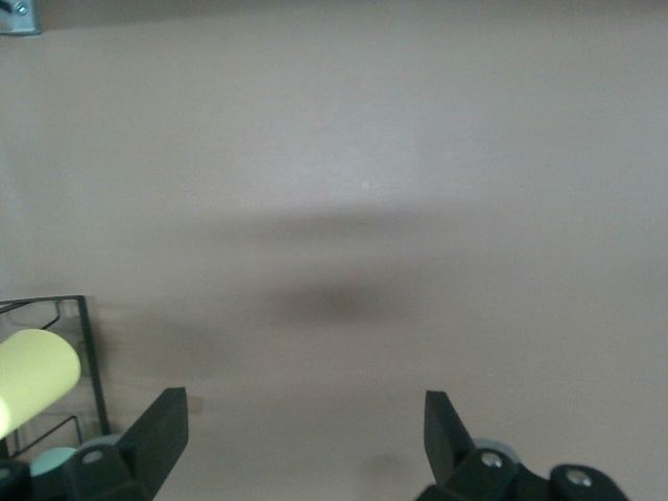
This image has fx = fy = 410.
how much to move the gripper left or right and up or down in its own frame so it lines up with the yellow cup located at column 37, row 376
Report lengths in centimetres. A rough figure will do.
You'd move 23 cm to the left and 6 cm down.

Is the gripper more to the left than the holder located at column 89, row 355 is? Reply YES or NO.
NO

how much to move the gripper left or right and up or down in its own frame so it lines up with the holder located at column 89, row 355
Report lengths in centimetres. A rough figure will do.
To line the gripper up with the holder located at column 89, row 355 in its own frame, it should move 27 cm to the left and 9 cm down.

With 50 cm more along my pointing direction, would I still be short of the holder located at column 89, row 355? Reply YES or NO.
NO

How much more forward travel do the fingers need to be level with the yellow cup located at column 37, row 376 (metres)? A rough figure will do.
I'd say 0.16 m.

